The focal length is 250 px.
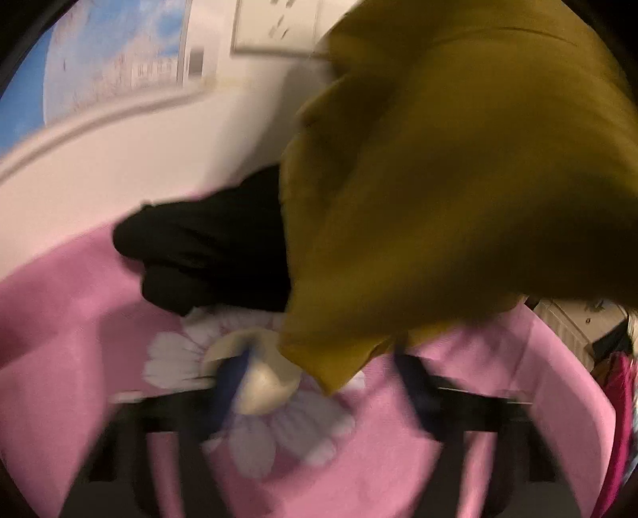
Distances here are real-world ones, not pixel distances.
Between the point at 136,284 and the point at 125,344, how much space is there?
0.181 feet

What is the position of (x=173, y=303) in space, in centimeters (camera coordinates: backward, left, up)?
(-13.8, 9.4, -1.9)

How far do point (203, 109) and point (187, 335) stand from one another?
203 millimetres

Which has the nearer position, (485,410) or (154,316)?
(485,410)

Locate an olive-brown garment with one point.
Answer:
[459,191]

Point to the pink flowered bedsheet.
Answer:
[80, 359]

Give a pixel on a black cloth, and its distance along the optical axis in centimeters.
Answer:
(207,247), 14.3 centimeters

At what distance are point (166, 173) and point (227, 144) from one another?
0.228ft

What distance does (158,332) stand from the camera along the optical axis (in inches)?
5.06

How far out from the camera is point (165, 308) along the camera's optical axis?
137 mm

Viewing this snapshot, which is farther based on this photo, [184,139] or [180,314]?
[184,139]

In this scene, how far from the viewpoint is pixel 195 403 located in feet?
0.207

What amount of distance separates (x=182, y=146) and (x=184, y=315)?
16.4cm

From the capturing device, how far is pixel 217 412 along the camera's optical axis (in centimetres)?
6.9

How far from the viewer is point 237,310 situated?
0.494 ft

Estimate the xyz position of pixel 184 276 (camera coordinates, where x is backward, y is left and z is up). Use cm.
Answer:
(-14.2, 8.7, -0.1)

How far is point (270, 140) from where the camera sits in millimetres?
240

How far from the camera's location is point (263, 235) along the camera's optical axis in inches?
6.01

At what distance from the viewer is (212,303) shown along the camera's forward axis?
14.7cm

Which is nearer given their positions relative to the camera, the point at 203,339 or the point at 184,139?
the point at 203,339
